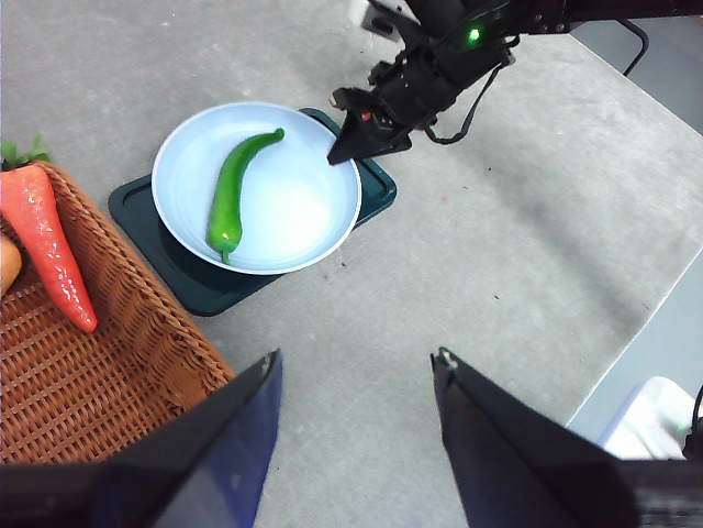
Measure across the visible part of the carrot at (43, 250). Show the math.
True span ≈ 11.7 cm
Opposite edges: (16, 169), (64, 313)
Span in pixels = sqrt((64 - 16)^2 + (313 - 169)^2) = 152 px
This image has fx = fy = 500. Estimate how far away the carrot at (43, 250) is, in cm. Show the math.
Distance from the camera = focal length * true span / span in pixels = 500 * 11.7 / 152 = 38.5 cm
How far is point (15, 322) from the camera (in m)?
0.390
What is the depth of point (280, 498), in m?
0.382
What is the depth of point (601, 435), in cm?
47.0
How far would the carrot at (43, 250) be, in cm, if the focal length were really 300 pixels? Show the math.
Distance from the camera = focal length * true span / span in pixels = 300 * 11.7 / 152 = 23.1 cm
